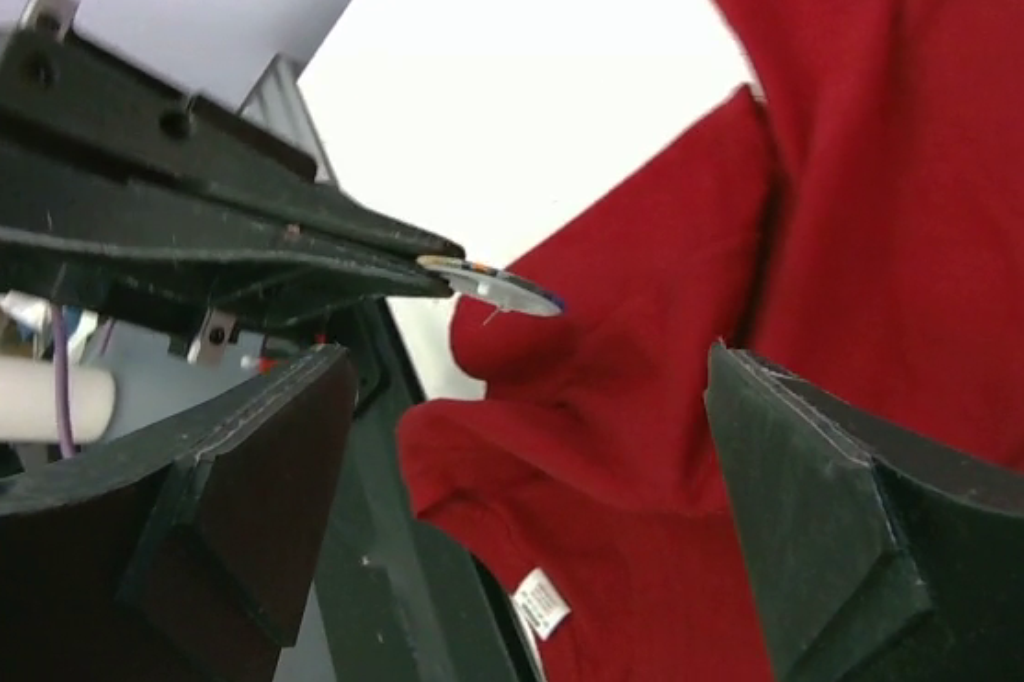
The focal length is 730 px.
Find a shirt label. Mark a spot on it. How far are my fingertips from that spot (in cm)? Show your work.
Where the fingertips would meet: pixel (516, 335), depth ~ 14.9 cm
Shirt label: pixel (541, 605), depth ~ 34.4 cm
Ahead = object depth - fingertip depth = 34.4 - 14.9 = 19.5 cm
Right of the fingertips ~ 0.8 cm
Down from the fingertips ~ 15.4 cm
Total distance = sqrt(ahead**2 + right**2 + down**2) = sqrt(19.5**2 + 0.8**2 + 15.4**2) = 24.9 cm
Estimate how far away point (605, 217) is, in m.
0.387
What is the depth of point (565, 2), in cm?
45.6
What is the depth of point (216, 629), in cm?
9.0
